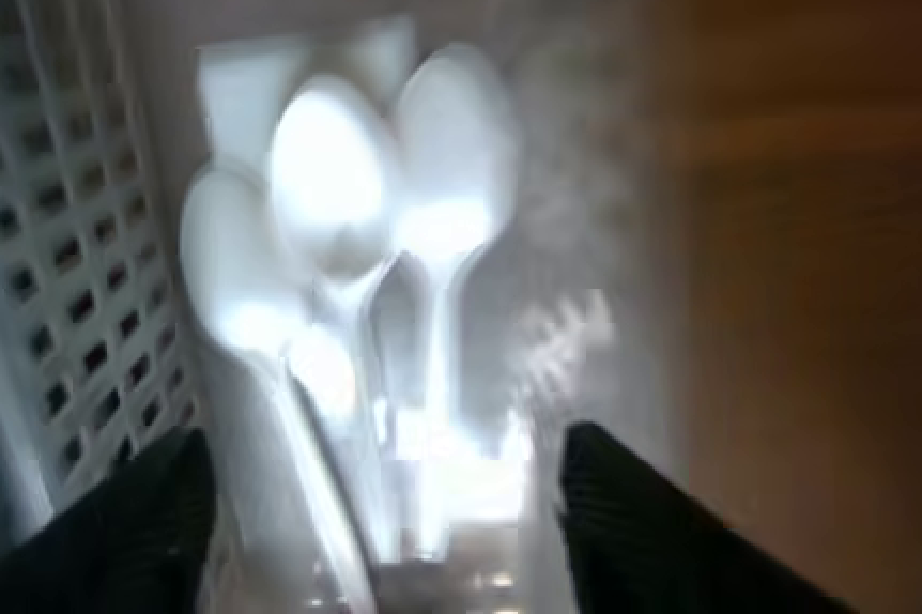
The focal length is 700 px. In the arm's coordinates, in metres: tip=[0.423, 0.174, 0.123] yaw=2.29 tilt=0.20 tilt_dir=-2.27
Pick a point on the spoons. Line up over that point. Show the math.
Spoons: at (360, 208)
Spot straight below the gripper: (389, 252)
Offset right in the image ≈ -0.009 m
Offset up in the image ≈ 0.014 m
Image right, in the arm's axes = (cos(yaw), sin(yaw)) = (cos(2.29), sin(2.29)) = (-0.659, 0.752)
Image up, in the arm's axes = (-sin(yaw), cos(yaw)) = (-0.752, -0.659)
Move = offset right * image right + offset up * image up = -0.009 * (-0.659, 0.752) + 0.014 * (-0.752, -0.659) = (-0.005, -0.016) m
New position = tip + move = (0.423, 0.174) + (-0.005, -0.016) = (0.418, 0.158) m
Length of the move = sqrt((-0.005)^2 + (-0.016)^2) = 0.017 m
Lined up already (within 0.02 m)? 0.017 < 0.02, so yes
